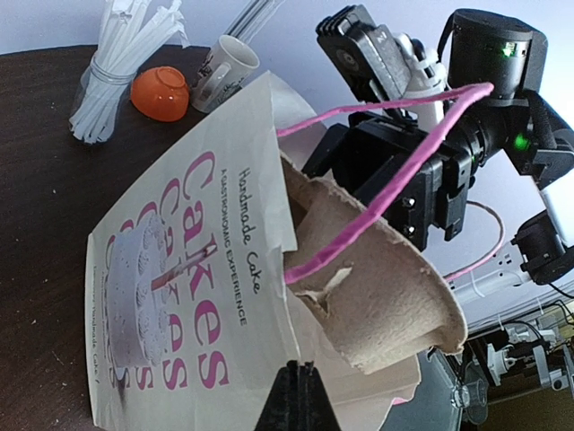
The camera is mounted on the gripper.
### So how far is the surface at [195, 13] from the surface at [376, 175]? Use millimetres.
660 mm.

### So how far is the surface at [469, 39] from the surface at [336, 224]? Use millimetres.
158 mm.

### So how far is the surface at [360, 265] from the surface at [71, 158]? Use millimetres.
401 mm.

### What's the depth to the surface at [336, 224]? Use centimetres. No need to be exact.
11 cm.

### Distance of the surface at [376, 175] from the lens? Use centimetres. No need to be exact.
15 cm.

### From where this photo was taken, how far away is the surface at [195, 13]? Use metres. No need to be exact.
0.55 m.

